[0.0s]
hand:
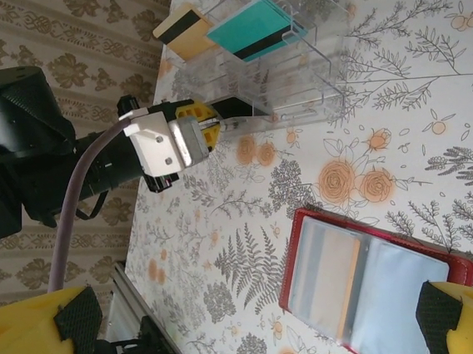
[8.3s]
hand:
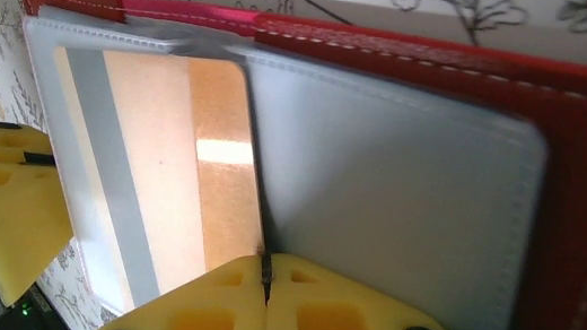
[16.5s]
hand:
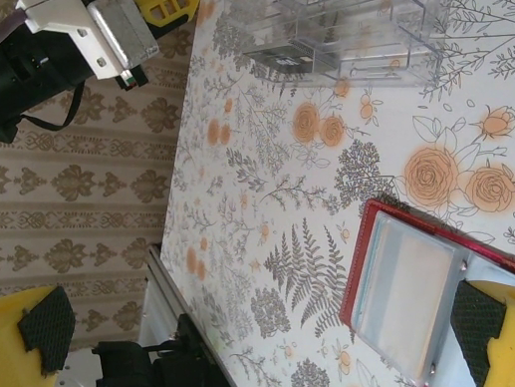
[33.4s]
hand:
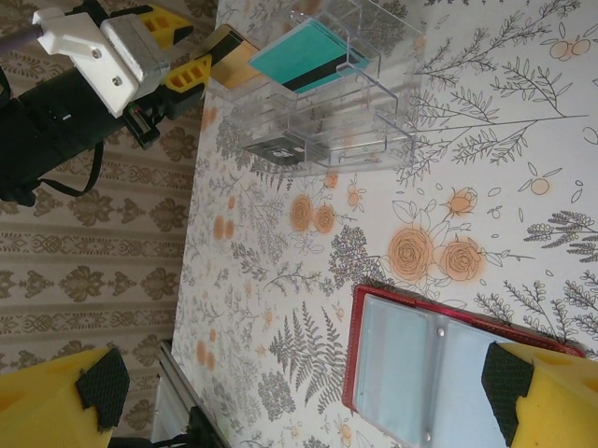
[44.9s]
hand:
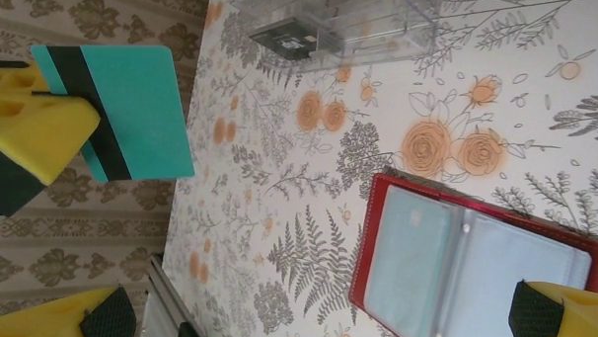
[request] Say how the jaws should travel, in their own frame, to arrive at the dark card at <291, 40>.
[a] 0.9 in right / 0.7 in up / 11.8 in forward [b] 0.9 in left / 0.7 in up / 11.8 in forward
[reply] b
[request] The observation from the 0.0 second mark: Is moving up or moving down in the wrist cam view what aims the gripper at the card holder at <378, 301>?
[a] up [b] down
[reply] b
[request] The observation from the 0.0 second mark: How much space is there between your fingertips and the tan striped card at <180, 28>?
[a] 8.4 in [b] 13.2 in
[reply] b
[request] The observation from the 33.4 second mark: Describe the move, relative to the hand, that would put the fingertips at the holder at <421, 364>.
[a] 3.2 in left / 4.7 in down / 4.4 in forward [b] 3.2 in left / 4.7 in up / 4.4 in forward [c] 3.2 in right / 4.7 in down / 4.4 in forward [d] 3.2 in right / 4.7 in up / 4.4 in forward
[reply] c
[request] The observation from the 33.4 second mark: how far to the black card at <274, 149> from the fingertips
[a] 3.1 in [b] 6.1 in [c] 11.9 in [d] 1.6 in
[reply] c
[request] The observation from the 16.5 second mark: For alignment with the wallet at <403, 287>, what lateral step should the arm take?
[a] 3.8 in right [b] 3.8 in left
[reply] a
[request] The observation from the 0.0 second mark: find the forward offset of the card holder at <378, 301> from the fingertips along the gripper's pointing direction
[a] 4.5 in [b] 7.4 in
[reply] a
